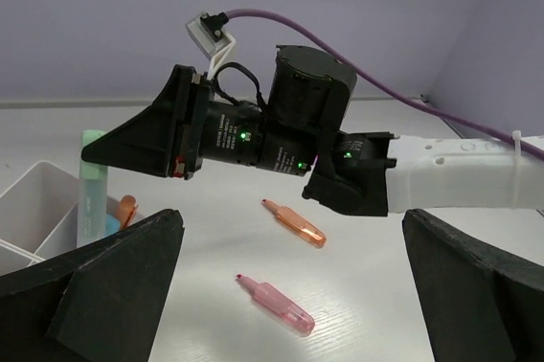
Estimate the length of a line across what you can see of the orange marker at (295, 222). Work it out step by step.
True span ≈ 11.6 cm
Edges: (264, 200), (324, 244)
Span in pixels = √((324 - 264)² + (244 - 200)²) = 74 px
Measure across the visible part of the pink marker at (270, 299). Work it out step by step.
True span ≈ 11.8 cm
Edges: (236, 275), (313, 330)
Span in pixels = √((313 - 236)² + (330 - 275)²) = 95 px
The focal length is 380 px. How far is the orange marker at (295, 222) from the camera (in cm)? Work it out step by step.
Distance = focal length · true span / span in pixels = 380 · 11.6 / 74 = 59.6 cm
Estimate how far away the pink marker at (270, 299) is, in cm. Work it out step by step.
Distance = focal length · true span / span in pixels = 380 · 11.8 / 95 = 47.2 cm
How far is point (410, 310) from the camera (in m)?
0.525
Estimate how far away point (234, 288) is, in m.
0.474
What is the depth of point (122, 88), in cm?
70.1
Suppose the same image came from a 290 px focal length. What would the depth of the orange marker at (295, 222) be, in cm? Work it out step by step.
Distance = focal length · true span / span in pixels = 290 · 11.6 / 74 = 45.5 cm
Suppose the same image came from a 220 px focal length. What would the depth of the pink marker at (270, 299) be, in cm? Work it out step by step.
Distance = focal length · true span / span in pixels = 220 · 11.8 / 95 = 27.3 cm
